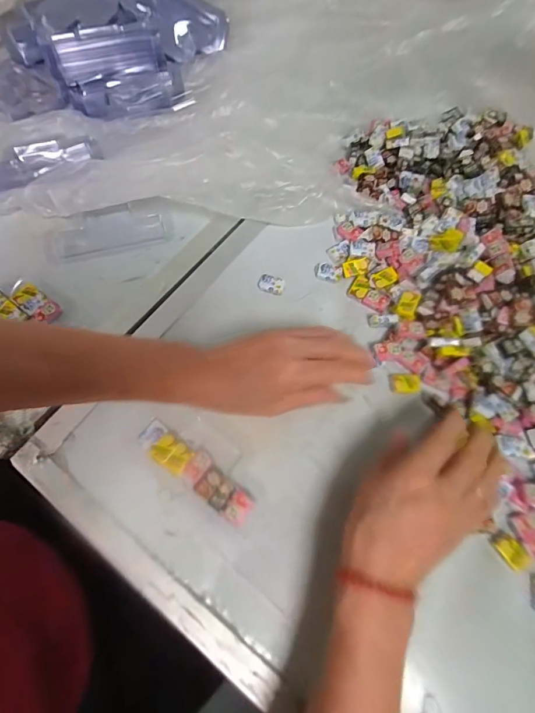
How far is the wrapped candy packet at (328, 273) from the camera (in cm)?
40.9
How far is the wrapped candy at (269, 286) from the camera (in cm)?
40.5
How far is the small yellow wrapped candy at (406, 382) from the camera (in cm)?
37.2
